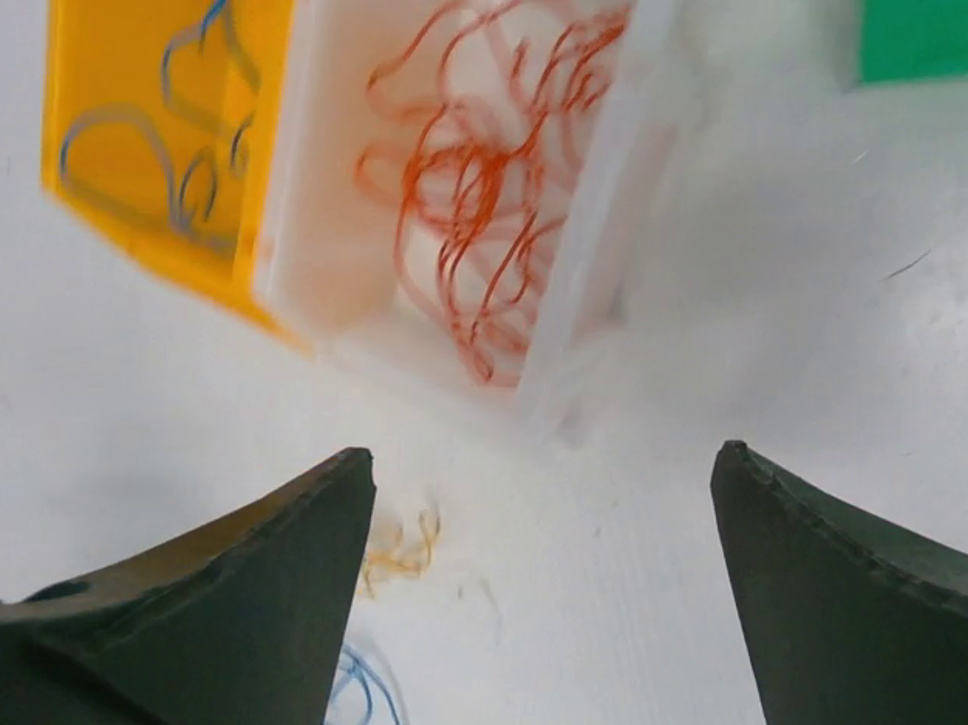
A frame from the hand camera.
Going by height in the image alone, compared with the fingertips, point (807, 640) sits lower.
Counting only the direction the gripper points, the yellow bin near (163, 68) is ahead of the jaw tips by 0.20 m.
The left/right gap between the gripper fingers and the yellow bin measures 0.16 m to the left.
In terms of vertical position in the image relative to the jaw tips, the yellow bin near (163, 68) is further up.
